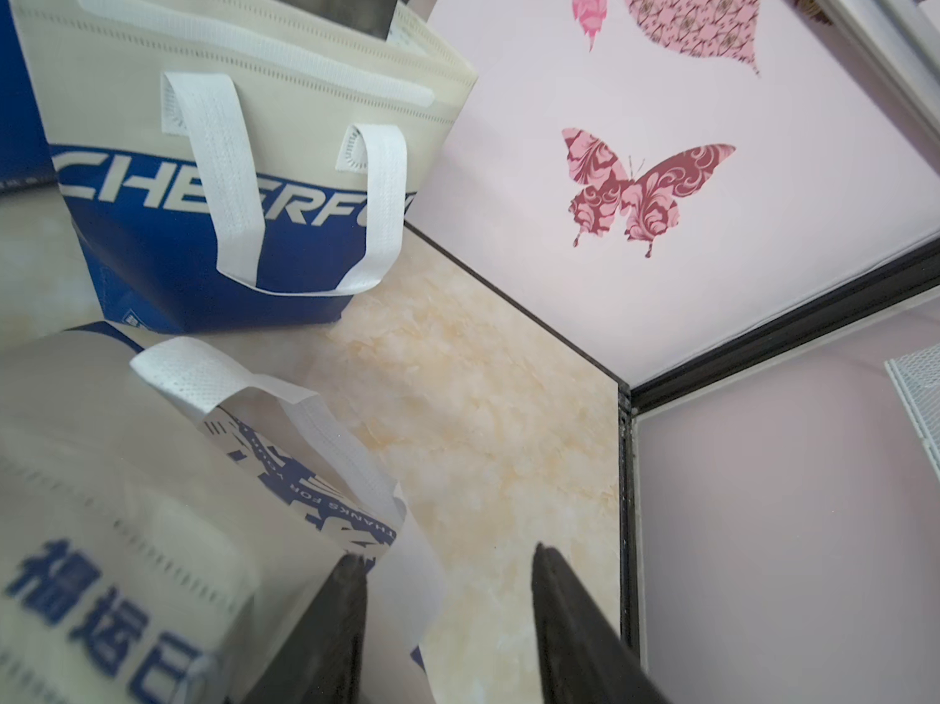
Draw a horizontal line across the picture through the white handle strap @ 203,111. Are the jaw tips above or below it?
below
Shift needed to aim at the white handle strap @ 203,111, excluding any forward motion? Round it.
left: 11 centimeters; up: 9 centimeters
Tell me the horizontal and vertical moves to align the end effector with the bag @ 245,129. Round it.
left: 10 centimeters; up: 8 centimeters
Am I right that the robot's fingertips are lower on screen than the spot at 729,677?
no
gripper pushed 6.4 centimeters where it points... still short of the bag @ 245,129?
yes
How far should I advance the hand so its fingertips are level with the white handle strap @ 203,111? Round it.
15 centimeters
